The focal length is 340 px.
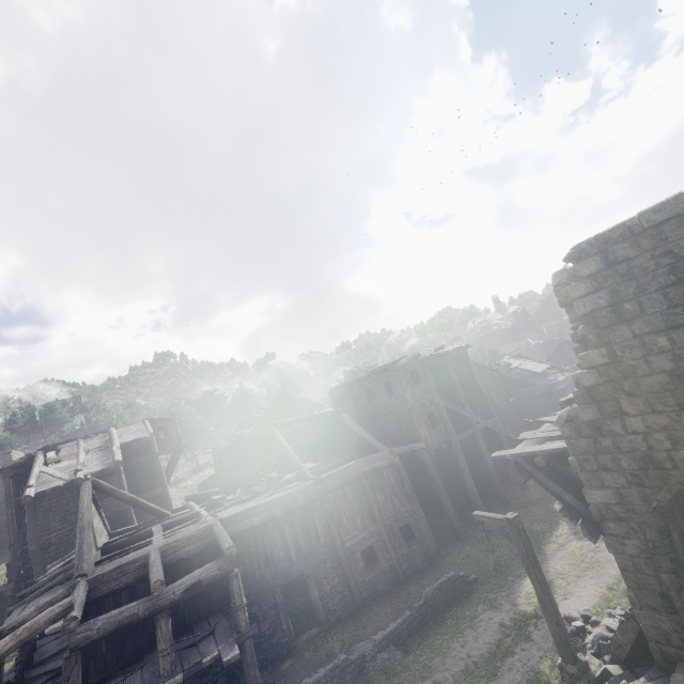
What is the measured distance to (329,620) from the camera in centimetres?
1459

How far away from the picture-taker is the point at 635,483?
315 inches

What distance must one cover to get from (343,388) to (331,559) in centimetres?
1297

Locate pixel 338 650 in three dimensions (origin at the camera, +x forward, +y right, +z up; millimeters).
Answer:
(12641, -138, -11396)

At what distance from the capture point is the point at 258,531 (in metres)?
14.6

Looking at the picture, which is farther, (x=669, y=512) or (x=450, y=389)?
(x=450, y=389)

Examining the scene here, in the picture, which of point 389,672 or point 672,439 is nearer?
point 672,439

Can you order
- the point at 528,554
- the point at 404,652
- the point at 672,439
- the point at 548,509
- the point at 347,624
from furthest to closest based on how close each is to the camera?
the point at 548,509 > the point at 347,624 > the point at 404,652 > the point at 528,554 > the point at 672,439

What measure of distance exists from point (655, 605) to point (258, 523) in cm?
1288

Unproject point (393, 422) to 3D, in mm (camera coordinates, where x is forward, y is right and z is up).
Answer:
(22500, 3410, -5309)

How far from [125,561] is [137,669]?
3.43m

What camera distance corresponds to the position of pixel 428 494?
24062mm

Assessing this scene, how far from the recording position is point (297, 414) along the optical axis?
36.8 meters

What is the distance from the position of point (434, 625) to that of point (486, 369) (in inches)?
795

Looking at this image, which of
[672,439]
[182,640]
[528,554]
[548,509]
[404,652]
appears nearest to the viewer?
[672,439]

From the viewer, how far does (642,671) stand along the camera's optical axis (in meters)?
8.50

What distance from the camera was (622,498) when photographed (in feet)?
27.0

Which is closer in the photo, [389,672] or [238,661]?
[389,672]

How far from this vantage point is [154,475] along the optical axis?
28781 mm

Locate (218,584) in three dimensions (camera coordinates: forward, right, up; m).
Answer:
(13.34, -4.82, -9.44)

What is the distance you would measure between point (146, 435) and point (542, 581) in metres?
27.8

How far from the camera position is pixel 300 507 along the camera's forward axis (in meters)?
15.7

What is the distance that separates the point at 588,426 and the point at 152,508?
20.0 meters
